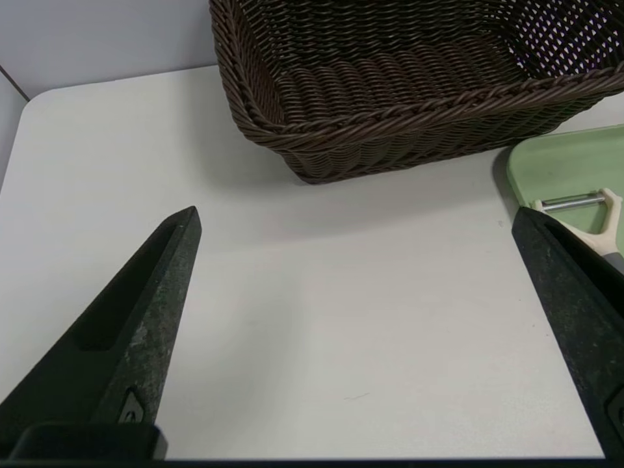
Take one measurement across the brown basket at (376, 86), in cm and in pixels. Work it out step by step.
True span ≈ 26.2 cm
Edges: (225, 91), (621, 91)
Apparent span = 621 - 225 = 396 px
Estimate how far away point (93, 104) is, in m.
0.413
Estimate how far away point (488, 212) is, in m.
0.329
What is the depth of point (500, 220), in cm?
32.5
